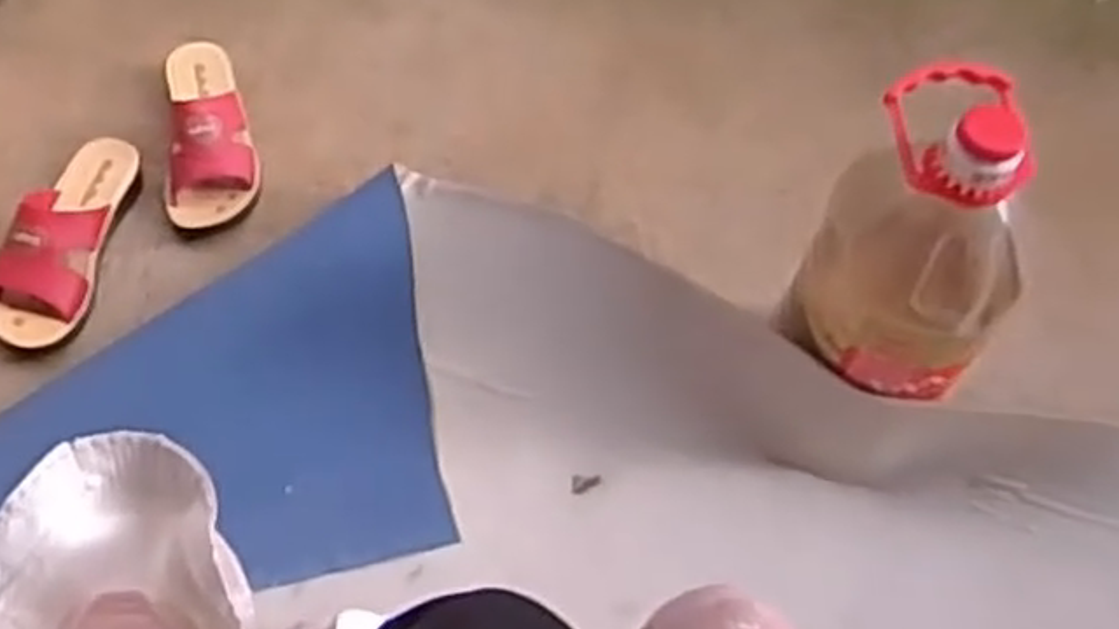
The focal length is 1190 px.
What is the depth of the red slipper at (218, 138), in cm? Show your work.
Edges: (212, 43), (212, 232)
True size parallel to the image plane ≈ 18.6 cm
Apparent size = 232 - 43 = 189 px
Distance from the camera = focal length * true size / apparent size = 1190 * 18.6 / 189 = 117.1 cm
